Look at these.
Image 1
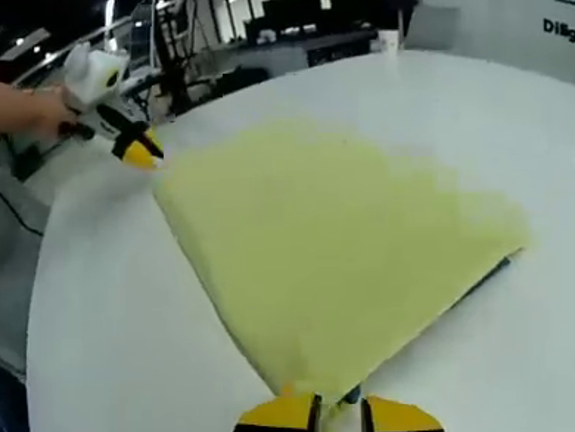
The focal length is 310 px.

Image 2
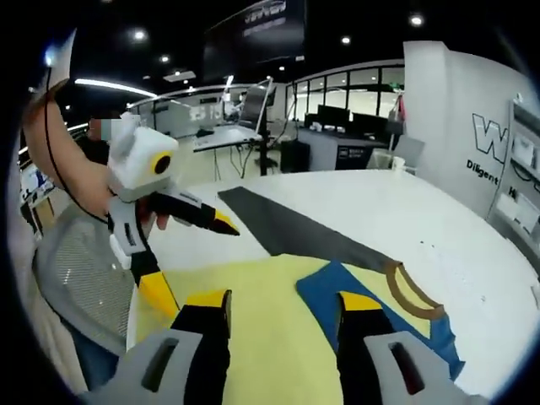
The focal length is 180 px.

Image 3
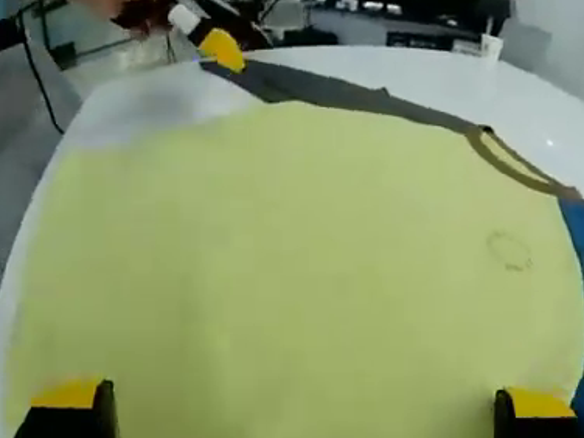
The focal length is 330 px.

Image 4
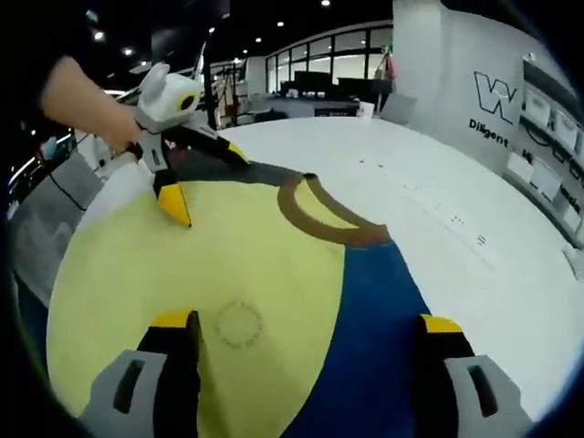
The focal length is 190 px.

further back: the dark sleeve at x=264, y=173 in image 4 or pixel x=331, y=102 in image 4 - Pixel x=331, y=102 in image 4
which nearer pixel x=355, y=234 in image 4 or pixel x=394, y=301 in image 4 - Pixel x=394, y=301 in image 4
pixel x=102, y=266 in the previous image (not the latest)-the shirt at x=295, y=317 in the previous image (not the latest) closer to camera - The shirt at x=295, y=317 in the previous image (not the latest)
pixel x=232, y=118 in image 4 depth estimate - 3456 mm
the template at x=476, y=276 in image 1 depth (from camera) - 156 mm
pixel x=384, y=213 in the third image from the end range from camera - 432 mm
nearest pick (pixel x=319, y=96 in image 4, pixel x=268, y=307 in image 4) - Pixel x=268, y=307 in image 4
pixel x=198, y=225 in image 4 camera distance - 181 mm
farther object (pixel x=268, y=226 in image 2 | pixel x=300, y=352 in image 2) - Pixel x=268, y=226 in image 2
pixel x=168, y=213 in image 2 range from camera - 199 mm
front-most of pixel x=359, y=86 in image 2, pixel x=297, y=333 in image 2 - Pixel x=297, y=333 in image 2
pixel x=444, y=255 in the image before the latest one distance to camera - 175 mm
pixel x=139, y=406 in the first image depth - 152 mm
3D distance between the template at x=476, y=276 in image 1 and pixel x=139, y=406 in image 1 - 222 mm
